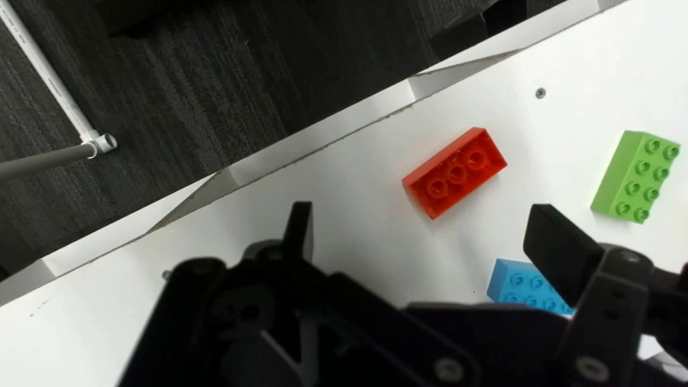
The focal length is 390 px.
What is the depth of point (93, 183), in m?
1.081
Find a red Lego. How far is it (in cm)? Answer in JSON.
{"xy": [469, 162], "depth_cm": 27.6}
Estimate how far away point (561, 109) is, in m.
0.290
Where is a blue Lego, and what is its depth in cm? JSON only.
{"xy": [519, 286], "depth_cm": 29.7}
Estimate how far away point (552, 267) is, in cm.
14.1
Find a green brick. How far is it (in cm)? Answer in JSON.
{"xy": [636, 173], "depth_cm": 28.8}
